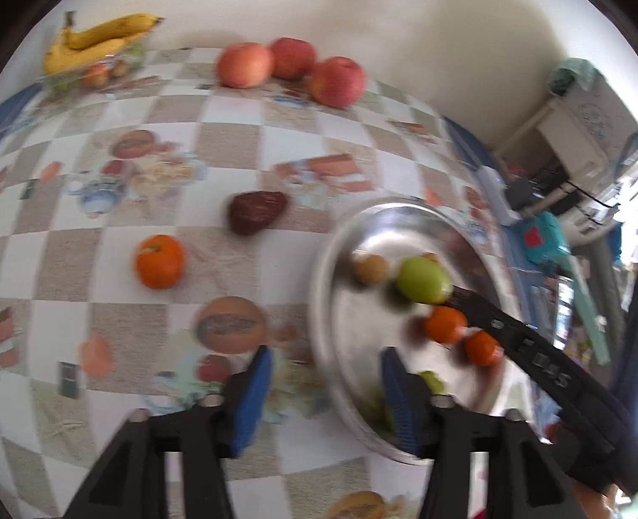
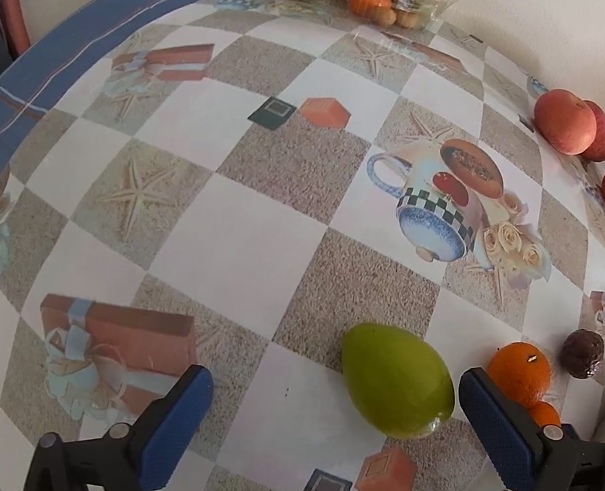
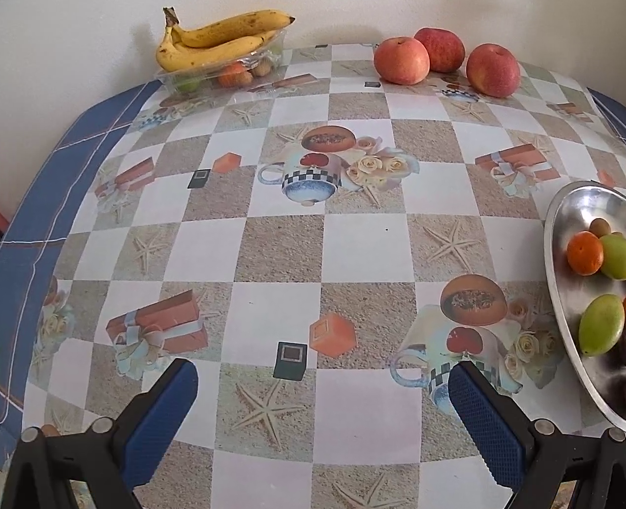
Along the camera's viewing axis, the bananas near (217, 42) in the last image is 35.1 centimetres out.
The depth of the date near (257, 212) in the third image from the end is 17.8 centimetres.
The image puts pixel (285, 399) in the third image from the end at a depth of 15.4 centimetres.
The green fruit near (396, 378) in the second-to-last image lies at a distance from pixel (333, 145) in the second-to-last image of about 12.6 centimetres.
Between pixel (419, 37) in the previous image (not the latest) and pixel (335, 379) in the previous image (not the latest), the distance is 33.4 centimetres.
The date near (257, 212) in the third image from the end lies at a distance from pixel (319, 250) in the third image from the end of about 6.2 centimetres.
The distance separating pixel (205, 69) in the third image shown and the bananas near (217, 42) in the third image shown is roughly 5.9 centimetres.
